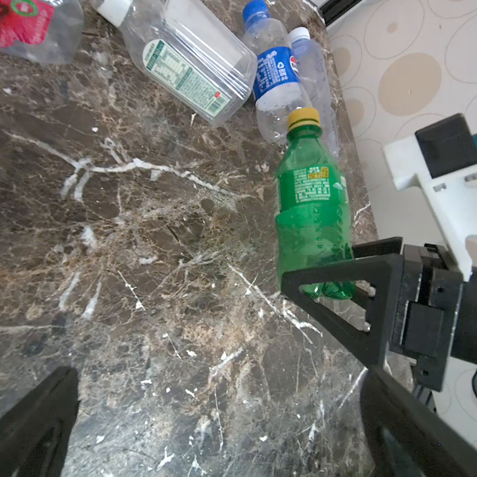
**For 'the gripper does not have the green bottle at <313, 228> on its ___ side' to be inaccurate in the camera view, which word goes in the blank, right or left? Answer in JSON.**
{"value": "right"}

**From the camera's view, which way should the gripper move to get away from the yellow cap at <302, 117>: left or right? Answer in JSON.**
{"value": "left"}

